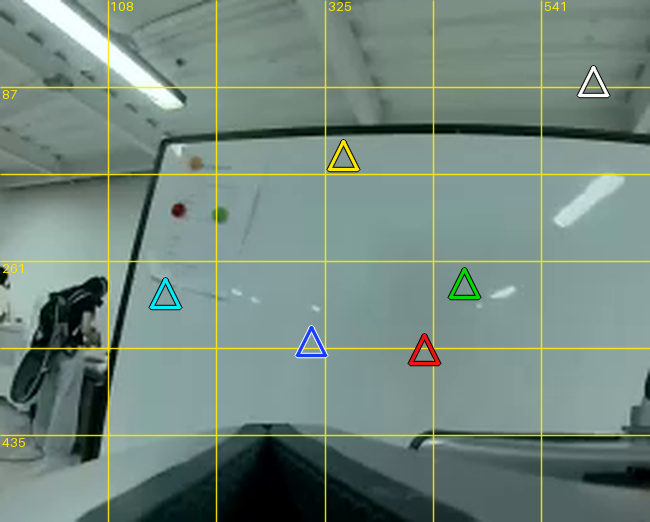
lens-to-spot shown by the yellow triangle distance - 705 mm
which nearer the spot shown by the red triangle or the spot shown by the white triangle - The spot shown by the red triangle
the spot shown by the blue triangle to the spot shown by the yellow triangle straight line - 348 mm
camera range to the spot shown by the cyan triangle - 728 mm
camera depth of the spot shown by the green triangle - 604 mm
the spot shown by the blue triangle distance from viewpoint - 638 mm
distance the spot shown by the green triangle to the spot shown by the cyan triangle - 563 mm
